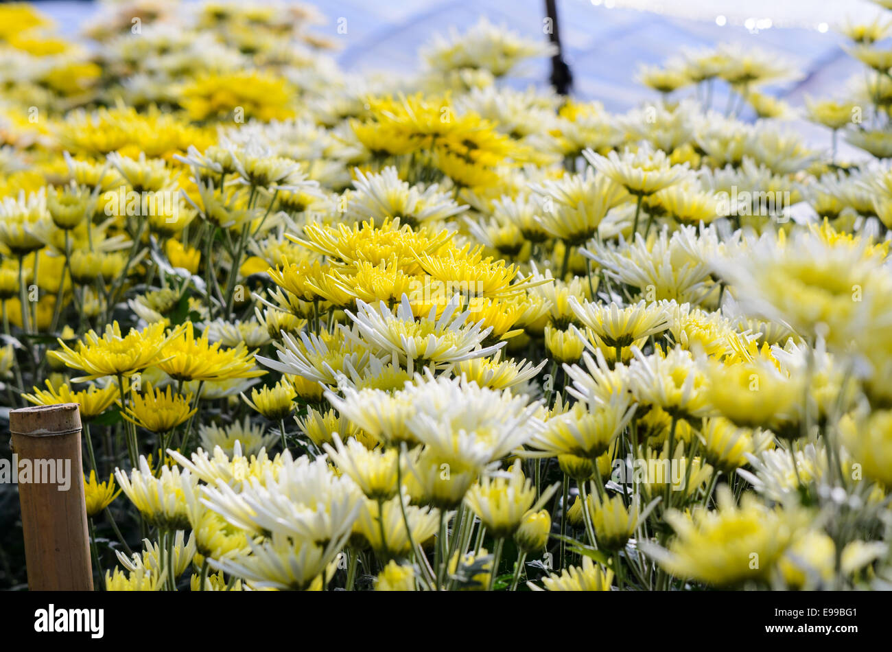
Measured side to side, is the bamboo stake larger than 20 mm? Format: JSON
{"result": true}
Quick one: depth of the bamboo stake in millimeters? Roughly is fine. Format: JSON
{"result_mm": 820}
